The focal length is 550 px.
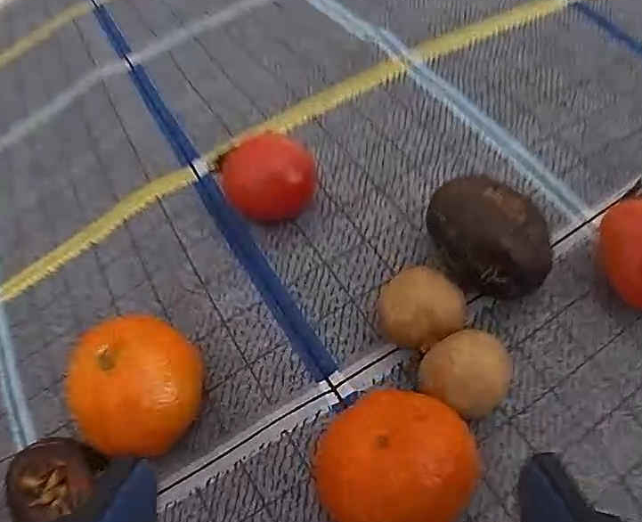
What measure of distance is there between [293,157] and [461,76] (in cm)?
9.3

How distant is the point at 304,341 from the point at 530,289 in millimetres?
69

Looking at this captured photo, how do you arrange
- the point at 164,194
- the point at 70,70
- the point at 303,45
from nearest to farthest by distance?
the point at 164,194 < the point at 303,45 < the point at 70,70

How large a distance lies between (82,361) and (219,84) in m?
0.15

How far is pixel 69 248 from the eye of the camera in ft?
0.68

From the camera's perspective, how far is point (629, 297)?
0.472 feet

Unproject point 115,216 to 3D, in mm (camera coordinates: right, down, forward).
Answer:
(-83, -19, 211)

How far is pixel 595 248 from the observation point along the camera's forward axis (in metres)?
0.17

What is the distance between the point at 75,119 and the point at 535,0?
24.5 cm

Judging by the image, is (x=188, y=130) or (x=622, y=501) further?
(x=188, y=130)

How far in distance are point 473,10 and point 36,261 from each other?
0.23m

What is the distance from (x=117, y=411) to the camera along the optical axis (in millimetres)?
134

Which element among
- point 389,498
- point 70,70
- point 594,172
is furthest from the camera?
point 70,70

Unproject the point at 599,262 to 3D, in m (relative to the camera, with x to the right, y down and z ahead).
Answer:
(0.091, -0.001, 0.164)

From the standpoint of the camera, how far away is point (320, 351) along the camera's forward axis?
164 millimetres

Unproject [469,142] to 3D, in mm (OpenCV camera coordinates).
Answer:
(56, -46, 201)

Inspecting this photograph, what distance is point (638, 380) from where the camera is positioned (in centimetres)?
14.1

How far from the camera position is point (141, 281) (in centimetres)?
19.1

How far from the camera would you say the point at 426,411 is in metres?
0.12

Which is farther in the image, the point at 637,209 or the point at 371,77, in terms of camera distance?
the point at 371,77

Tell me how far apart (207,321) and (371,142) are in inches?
3.63

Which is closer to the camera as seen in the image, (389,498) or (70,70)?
(389,498)

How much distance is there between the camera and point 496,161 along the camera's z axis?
19.4cm
